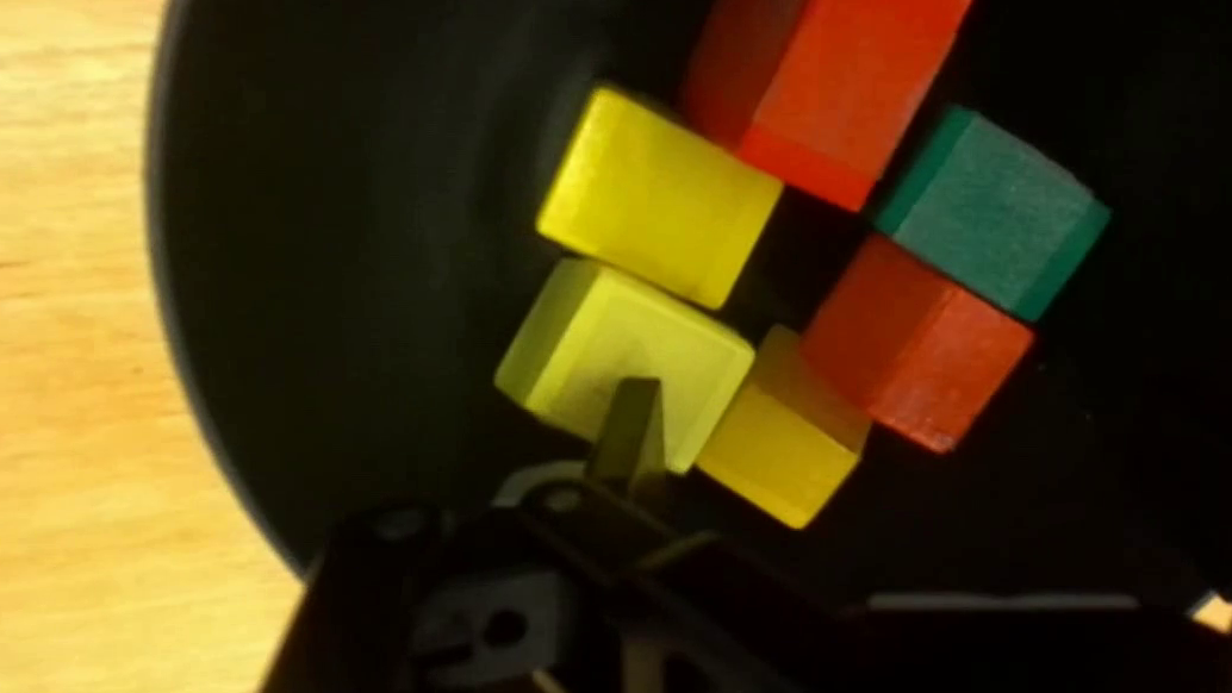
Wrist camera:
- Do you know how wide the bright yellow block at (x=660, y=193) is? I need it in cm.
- 3.6 cm
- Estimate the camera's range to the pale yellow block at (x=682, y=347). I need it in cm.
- 15.3 cm
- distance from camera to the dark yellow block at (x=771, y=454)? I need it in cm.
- 16.5 cm
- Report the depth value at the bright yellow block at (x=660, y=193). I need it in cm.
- 15.1 cm
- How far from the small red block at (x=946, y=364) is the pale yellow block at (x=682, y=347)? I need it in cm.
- 4.6 cm
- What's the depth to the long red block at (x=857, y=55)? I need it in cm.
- 13.4 cm
